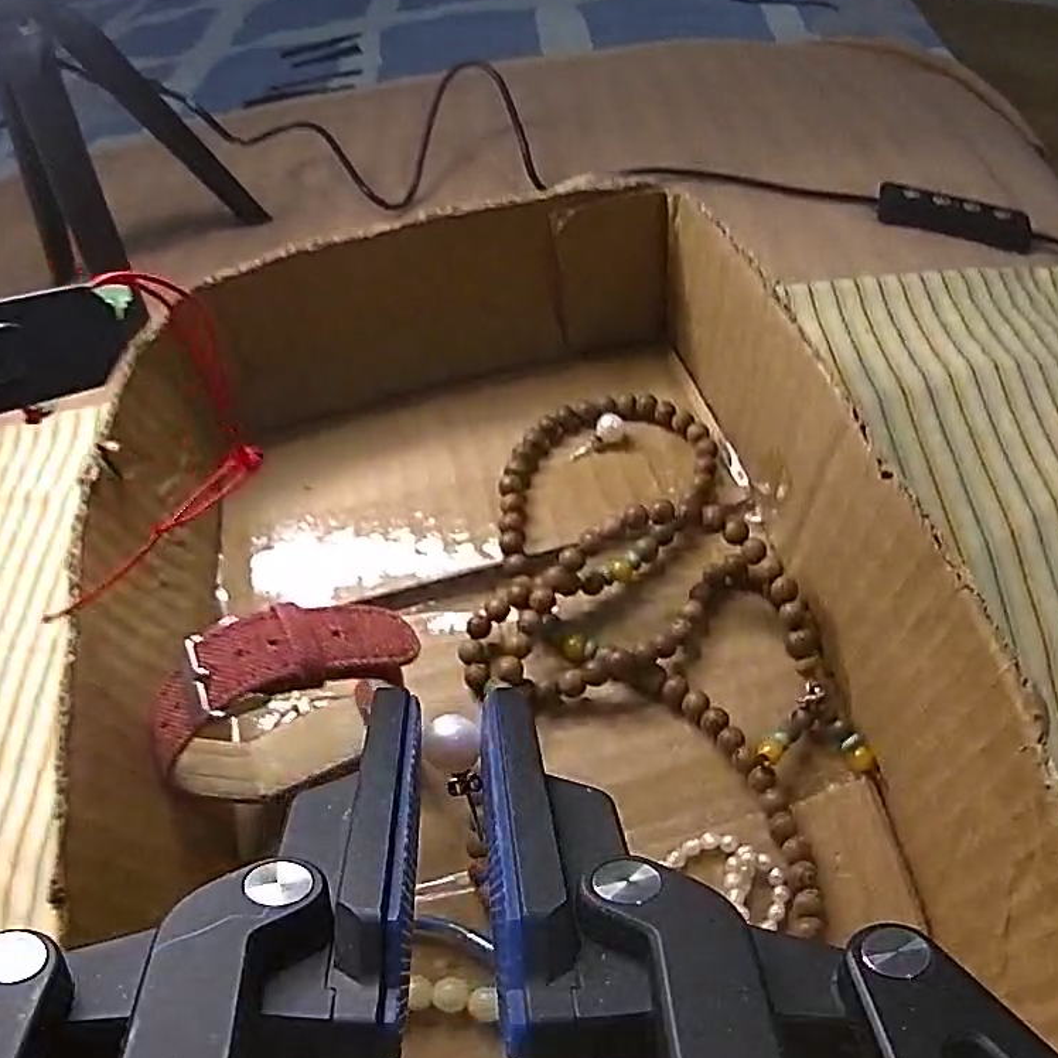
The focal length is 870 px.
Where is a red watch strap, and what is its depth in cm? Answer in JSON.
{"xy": [273, 649], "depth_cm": 16.9}
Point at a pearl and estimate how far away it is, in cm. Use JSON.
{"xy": [454, 739], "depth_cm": 20.2}
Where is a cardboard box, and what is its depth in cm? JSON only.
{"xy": [392, 362], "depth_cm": 27.8}
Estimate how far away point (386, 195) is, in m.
0.390
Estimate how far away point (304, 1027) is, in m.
0.063
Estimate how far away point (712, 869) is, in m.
0.171
